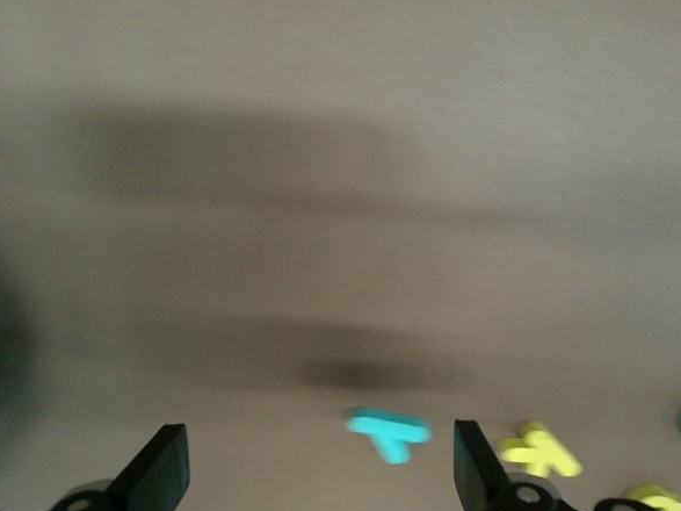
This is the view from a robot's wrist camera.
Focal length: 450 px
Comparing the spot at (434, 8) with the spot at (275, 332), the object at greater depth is the spot at (275, 332).
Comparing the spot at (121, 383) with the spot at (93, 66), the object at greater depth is the spot at (121, 383).
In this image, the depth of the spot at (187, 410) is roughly 21.2cm.
